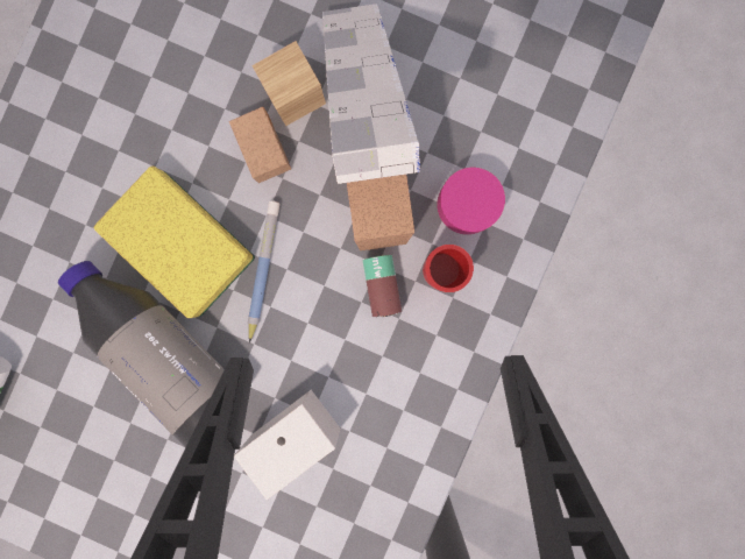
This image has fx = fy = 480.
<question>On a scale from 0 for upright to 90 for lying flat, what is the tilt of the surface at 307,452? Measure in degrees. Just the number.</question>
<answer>90</answer>
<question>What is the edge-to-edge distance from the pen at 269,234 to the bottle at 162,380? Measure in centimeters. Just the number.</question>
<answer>3</answer>
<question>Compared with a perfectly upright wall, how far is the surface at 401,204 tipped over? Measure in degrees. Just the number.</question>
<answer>90</answer>
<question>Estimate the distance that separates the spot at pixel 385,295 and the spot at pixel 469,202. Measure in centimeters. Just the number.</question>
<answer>10</answer>
